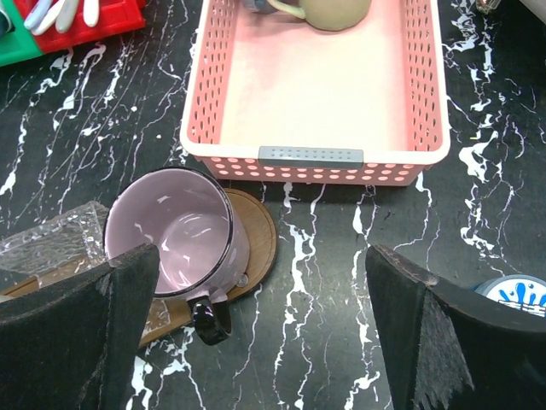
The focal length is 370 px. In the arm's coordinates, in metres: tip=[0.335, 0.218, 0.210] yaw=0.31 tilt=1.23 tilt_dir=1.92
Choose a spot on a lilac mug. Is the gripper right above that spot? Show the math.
Lilac mug: at (171, 211)
Spot straight below the gripper: (294, 304)
Offset right in the picture ≈ -0.094 m
Offset up in the picture ≈ 0.070 m
Picture right, in the arm's axes = (cos(yaw), sin(yaw)) = (cos(0.31), sin(0.31)) = (0.952, 0.305)
Picture up, in the arm's axes = (-sin(yaw), cos(yaw)) = (-0.305, 0.952)
Move = offset right × picture right + offset up × picture up = -0.094 × (0.952, 0.305) + 0.070 × (-0.305, 0.952) = (-0.111, 0.038) m
Goal = tip + move = (0.335, 0.218) + (-0.111, 0.038) = (0.224, 0.256) m
Distance to move = √((-0.111)² + 0.038²) = 0.117 m
Lined up (within 0.02 m)? 0.117 ≥ 0.02, so no
